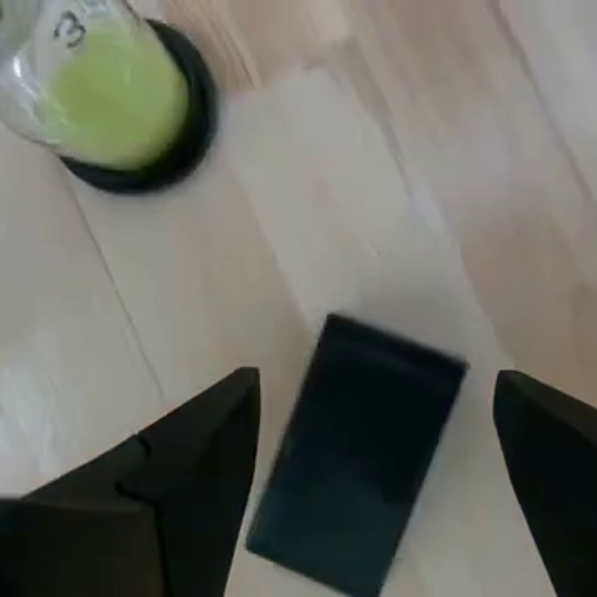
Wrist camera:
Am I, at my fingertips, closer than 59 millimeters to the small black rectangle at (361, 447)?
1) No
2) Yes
2
